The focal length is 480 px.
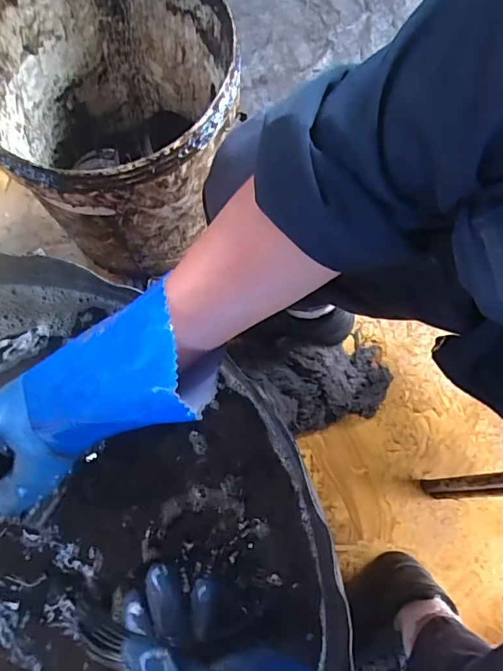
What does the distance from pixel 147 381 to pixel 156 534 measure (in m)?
0.208

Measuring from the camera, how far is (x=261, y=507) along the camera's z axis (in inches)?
16.90

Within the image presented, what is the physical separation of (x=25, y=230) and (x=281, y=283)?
0.614 metres

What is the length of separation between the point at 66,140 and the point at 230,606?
0.688 m

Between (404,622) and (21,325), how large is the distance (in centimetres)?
54.3

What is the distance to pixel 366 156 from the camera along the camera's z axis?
0.256 metres

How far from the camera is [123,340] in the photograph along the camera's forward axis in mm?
293

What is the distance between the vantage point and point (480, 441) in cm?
75.0

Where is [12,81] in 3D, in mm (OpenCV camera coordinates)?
(-306, -326, 598)

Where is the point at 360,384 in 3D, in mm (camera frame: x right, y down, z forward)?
(165, 73, 744)

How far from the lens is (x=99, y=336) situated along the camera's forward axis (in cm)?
30.4

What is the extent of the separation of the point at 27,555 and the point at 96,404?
0.213 m

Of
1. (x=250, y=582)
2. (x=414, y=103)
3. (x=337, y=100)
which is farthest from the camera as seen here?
(x=250, y=582)

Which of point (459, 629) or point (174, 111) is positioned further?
point (174, 111)

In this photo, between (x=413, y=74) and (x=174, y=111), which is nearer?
(x=413, y=74)

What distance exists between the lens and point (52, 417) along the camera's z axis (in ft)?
0.988

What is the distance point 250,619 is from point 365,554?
0.369 meters

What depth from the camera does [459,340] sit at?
1.419 feet

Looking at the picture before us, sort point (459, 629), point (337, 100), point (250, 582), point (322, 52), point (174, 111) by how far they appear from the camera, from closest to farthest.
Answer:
point (337, 100), point (250, 582), point (459, 629), point (174, 111), point (322, 52)

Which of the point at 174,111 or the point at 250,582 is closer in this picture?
the point at 250,582

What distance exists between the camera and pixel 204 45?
2.038 feet

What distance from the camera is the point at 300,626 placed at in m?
0.402

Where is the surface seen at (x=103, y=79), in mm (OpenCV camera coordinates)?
(-222, -383, 707)
